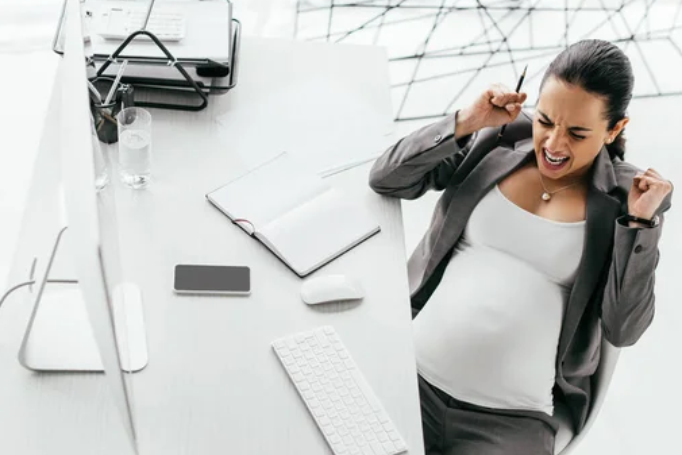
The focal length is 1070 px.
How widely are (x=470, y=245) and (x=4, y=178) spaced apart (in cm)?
152

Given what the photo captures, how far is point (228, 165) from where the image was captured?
2065 mm

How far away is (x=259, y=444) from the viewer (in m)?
1.62

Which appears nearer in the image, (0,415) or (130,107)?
(0,415)

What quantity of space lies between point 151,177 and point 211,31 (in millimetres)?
378

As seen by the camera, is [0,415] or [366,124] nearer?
[0,415]

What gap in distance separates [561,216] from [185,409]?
764 mm

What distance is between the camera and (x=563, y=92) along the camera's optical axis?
183 centimetres

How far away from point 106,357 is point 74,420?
0.36m

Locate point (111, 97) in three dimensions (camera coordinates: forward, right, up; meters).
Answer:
(2.04, -0.43, 0.25)

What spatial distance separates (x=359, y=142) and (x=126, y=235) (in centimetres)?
52

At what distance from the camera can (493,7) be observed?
3.65 meters

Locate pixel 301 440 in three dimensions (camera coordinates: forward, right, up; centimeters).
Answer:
(164, -6, -33)

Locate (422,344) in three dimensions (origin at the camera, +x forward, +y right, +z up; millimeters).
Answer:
(2002, 152, -220)

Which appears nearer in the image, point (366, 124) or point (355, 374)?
point (355, 374)

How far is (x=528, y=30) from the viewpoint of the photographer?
3.62 metres

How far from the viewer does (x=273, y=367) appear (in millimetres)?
1733

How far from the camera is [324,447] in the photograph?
164 cm

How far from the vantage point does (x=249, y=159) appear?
208 centimetres

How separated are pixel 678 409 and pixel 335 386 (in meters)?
1.30

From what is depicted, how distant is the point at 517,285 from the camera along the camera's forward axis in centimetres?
196
